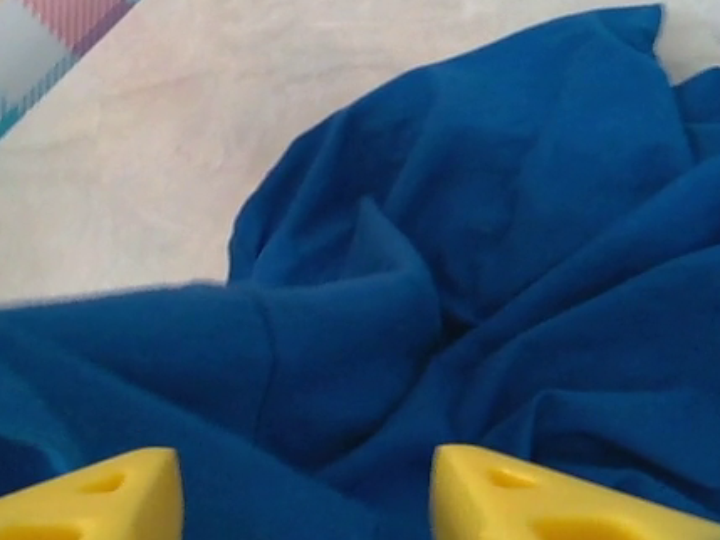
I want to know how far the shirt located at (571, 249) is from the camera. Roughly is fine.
30 centimeters

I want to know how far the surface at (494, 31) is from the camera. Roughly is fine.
43 centimeters

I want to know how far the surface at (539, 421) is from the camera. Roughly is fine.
27 centimeters

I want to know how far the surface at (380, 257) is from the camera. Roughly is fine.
33 centimeters

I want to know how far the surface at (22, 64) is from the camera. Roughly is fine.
66 centimeters

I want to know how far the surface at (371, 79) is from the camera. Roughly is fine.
46 centimeters

